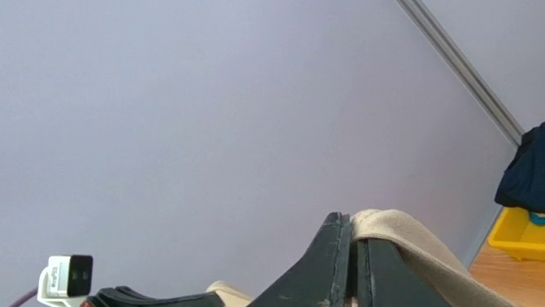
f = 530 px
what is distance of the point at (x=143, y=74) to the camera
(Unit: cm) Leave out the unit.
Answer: 90
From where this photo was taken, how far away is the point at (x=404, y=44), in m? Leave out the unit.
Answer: 1.12
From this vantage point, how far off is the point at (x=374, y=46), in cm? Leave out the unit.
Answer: 108
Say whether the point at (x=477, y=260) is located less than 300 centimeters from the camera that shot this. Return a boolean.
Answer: True
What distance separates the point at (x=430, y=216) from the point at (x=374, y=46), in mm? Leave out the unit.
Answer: 386
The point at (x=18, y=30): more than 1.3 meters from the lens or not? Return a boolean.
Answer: False
